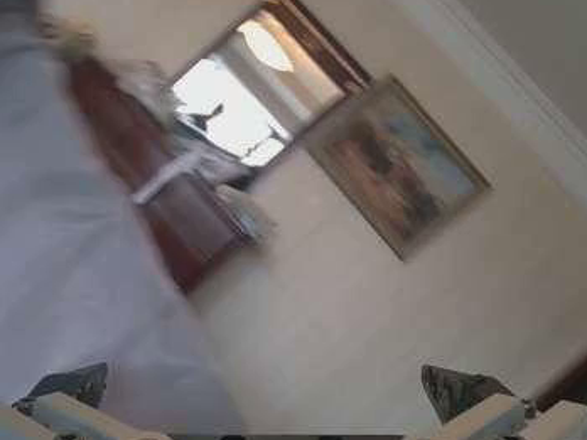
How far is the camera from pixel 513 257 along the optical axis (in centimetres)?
363.4

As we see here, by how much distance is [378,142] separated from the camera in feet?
11.905

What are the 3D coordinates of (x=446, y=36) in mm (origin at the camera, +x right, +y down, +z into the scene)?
(823, -1001, 3678)

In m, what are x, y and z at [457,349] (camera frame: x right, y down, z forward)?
(0.871, 0.696, 3.608)

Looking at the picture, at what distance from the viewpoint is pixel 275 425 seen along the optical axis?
136.60 inches

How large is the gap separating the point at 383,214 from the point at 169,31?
1.559 metres

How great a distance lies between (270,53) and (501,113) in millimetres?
1290

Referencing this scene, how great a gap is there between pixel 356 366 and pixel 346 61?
5.408 feet

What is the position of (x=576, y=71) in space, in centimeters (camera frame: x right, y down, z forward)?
(133.3, -70.5, 325.3)

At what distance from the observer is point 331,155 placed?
3618 mm

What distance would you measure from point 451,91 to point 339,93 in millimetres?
604

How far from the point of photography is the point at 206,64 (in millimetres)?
3594

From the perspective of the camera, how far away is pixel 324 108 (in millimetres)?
3607

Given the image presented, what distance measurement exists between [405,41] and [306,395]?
2003mm

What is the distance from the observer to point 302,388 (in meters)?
3.585

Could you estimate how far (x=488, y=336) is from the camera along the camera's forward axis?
361.4 centimetres

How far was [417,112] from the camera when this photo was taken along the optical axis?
3.644m

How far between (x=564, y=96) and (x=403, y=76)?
31.99 inches
